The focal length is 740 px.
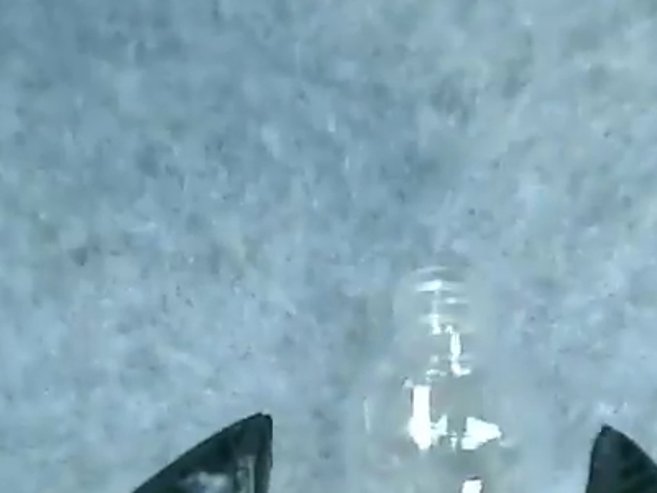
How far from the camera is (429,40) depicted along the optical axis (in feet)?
0.464

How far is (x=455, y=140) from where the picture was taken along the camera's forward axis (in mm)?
147

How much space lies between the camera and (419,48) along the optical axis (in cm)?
14.2

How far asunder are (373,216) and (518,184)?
30mm

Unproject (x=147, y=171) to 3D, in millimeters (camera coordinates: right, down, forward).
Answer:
(-37, -15, 152)

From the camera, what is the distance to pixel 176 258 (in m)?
0.158

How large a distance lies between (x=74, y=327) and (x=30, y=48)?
5.9 centimetres

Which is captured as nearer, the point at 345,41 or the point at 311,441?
the point at 345,41

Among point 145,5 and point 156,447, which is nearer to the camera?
point 145,5

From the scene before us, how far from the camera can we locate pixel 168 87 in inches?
5.77

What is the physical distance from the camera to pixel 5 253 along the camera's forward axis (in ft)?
0.524

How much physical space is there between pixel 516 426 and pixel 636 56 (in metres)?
0.083

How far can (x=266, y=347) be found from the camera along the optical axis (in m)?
0.164

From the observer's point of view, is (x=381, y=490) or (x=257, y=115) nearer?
(x=257, y=115)

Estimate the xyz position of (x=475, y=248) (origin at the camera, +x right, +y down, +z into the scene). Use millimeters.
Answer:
(31, 1, 155)

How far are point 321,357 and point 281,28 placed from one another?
0.228 feet

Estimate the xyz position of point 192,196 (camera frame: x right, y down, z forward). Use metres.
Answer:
(-0.028, -0.010, 0.153)

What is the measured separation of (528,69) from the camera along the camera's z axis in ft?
0.467

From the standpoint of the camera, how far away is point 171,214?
0.508ft

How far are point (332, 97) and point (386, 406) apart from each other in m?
0.071

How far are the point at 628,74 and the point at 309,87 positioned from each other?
60 millimetres
